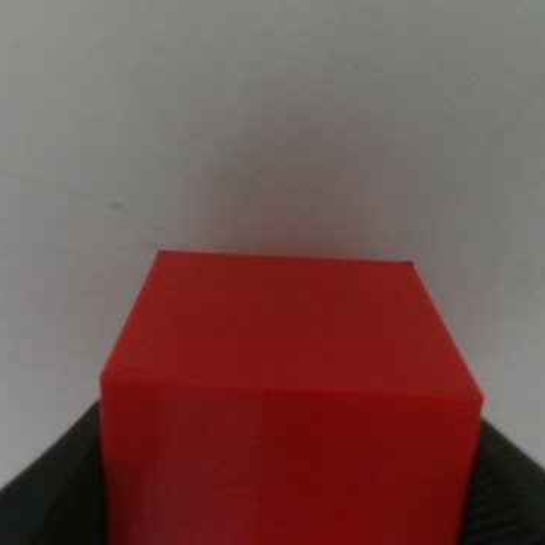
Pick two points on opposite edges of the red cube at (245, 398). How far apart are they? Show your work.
True size ≈ 5.3 cm
Edges: (100, 398), (482, 398)
Size in the image = 482 − 100 = 382 px
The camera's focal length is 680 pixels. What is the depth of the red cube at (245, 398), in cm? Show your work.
Depth = focal length × true size ÷ size in the image = 680 × 5.3 ÷ 382 = 9.4 cm
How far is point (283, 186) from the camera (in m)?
0.14
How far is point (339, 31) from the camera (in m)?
0.13
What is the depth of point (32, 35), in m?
0.13
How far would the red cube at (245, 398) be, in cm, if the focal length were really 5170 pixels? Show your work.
Depth = focal length × true size ÷ size in the image = 5170 × 5.3 ÷ 382 = 71.7 cm
